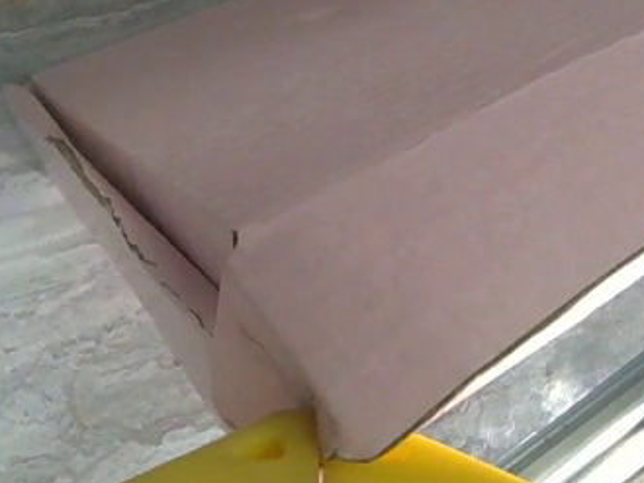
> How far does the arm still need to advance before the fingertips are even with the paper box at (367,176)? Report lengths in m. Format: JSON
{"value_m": 0.030}
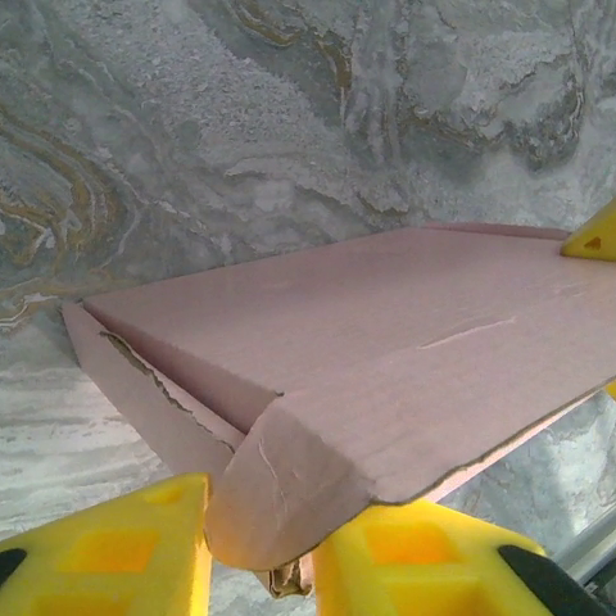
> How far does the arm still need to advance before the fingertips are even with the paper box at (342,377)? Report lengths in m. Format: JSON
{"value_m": 0.010}
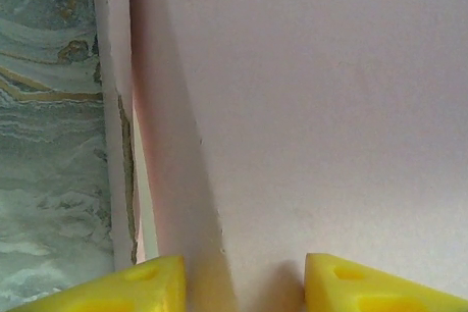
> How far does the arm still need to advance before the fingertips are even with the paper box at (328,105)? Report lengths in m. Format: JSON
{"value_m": 0.043}
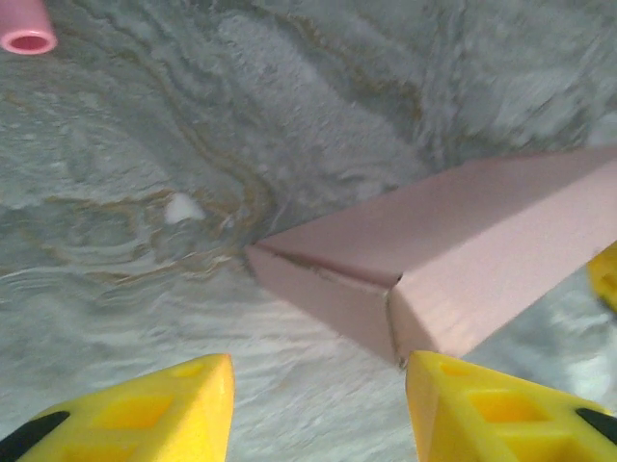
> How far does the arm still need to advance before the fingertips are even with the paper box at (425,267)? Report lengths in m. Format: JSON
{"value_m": 0.042}
